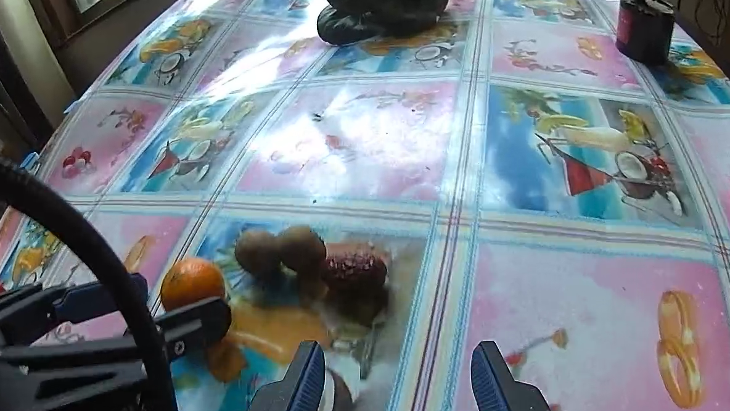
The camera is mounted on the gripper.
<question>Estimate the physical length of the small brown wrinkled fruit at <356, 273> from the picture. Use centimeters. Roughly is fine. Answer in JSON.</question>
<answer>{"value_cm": 3}</answer>
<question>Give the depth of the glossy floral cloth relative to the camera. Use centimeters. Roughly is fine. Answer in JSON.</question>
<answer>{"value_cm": 18}</answer>
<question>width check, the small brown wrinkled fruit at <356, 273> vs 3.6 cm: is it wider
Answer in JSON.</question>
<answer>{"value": false}</answer>
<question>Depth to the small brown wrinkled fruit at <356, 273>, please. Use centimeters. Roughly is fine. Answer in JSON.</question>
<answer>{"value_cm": 16}</answer>
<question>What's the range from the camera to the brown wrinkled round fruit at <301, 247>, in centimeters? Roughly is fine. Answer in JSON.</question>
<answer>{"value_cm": 16}</answer>
